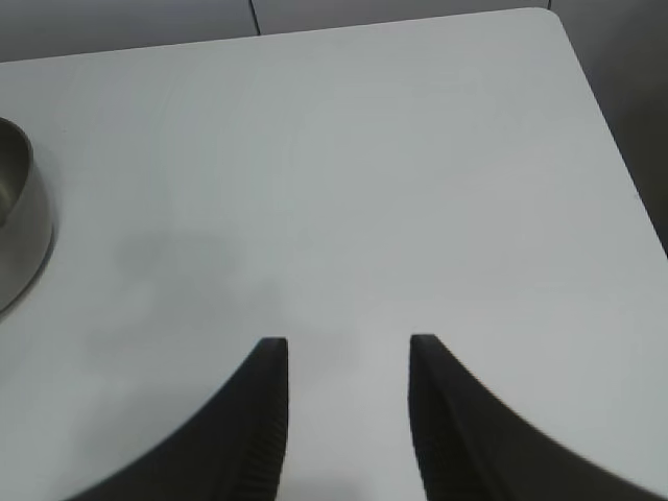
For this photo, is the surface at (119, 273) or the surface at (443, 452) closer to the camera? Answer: The surface at (443, 452).
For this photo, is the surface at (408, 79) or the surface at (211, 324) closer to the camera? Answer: The surface at (211, 324).
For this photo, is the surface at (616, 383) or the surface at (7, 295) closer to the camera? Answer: The surface at (616, 383).
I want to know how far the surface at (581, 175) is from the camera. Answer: Approx. 41.0 cm.
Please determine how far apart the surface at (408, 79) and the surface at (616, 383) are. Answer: Approx. 32.0 cm.
